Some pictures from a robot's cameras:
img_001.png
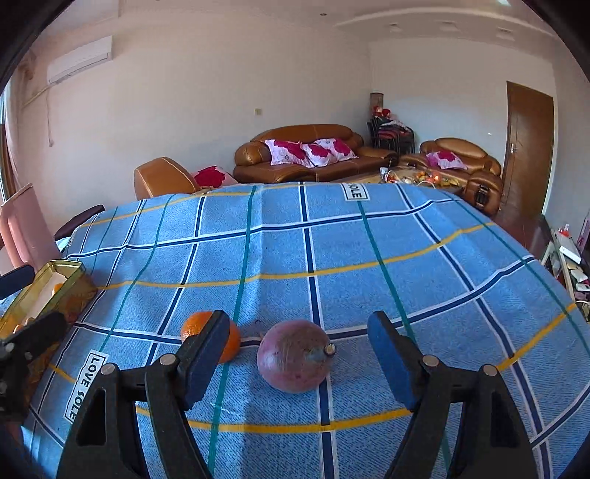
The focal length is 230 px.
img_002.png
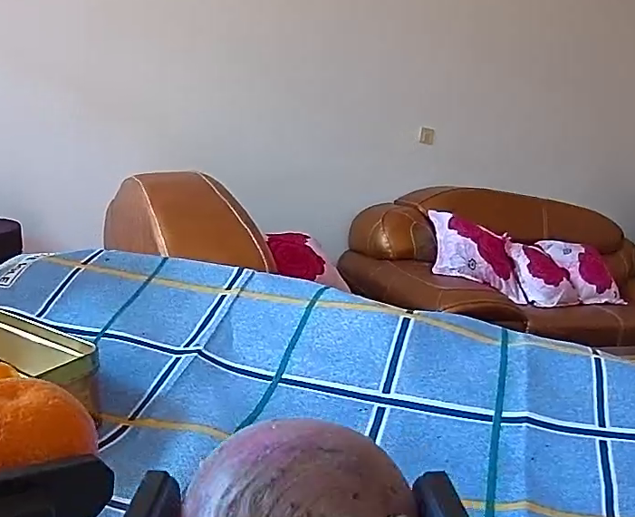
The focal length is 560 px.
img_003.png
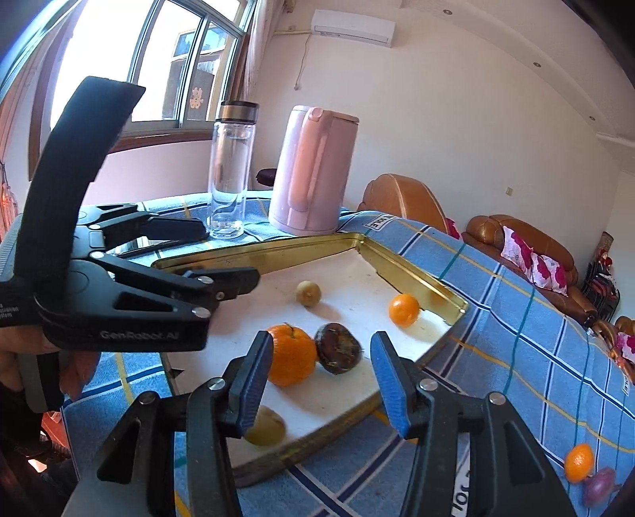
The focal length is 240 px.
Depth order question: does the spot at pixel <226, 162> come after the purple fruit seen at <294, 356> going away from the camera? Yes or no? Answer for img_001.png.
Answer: Yes.
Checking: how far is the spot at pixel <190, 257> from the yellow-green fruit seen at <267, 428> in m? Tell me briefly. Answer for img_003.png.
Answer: 0.17 metres or so.
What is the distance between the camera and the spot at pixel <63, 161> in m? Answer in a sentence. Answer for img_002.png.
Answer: I'd say 2.33 metres.
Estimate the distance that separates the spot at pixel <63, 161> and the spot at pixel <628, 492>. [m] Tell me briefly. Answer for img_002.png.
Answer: roughly 2.52 metres
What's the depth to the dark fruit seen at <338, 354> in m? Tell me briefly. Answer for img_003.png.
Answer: Roughly 0.18 metres.
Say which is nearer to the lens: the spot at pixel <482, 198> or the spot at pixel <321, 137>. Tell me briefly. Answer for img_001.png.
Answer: The spot at pixel <482, 198>, it seems.
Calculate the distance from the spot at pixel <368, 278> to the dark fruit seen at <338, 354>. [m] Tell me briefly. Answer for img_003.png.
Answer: Looks like 0.17 metres.
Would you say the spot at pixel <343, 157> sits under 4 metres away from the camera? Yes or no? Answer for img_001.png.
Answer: Yes.
